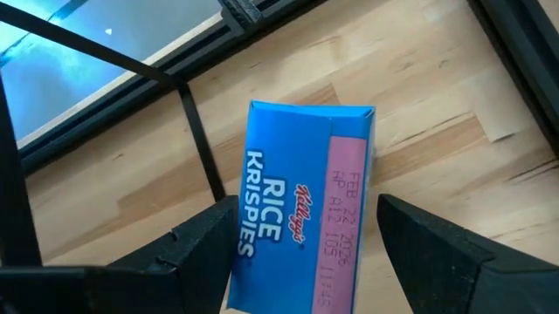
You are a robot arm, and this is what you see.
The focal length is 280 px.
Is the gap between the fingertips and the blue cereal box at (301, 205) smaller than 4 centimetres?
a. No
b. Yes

b

